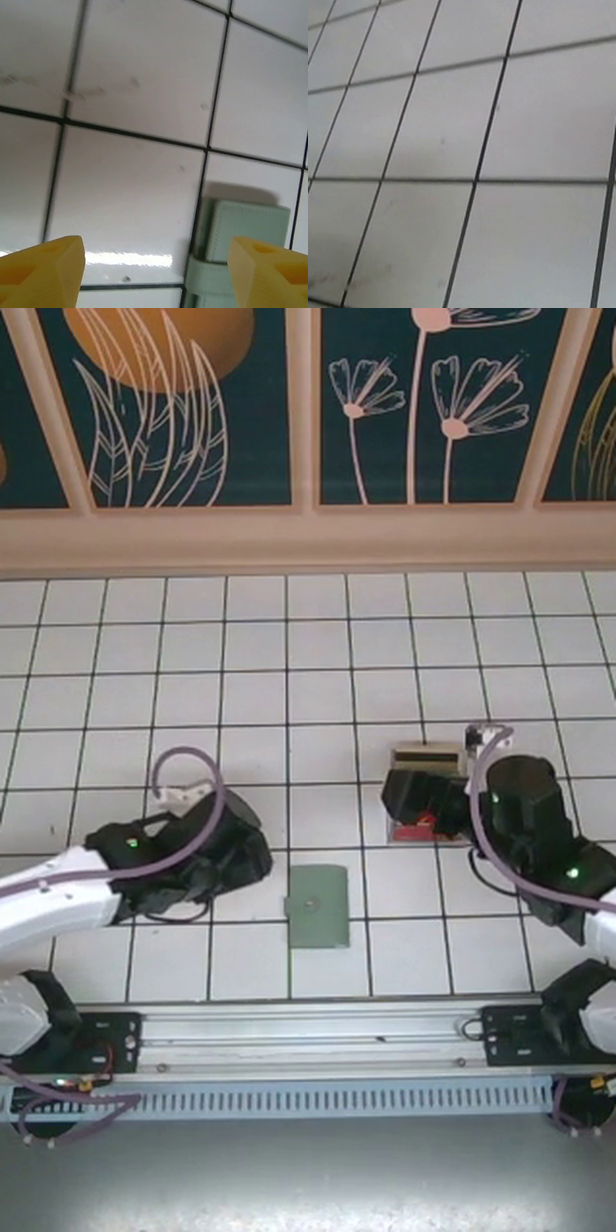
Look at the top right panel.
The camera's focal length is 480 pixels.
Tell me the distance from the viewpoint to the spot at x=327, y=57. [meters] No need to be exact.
Relative to the camera, the spot at x=327, y=57 sits at a depth of 0.55 m.

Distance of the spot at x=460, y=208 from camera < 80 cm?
yes

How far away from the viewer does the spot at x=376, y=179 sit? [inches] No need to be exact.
Looking through the camera, the spot at x=376, y=179 is about 16 in away.

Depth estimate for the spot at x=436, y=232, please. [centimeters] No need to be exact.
The spot at x=436, y=232 sits 33 cm from the camera.

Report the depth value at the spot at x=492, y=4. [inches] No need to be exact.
The spot at x=492, y=4 is at a depth of 16 in.

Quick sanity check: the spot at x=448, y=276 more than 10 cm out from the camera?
yes

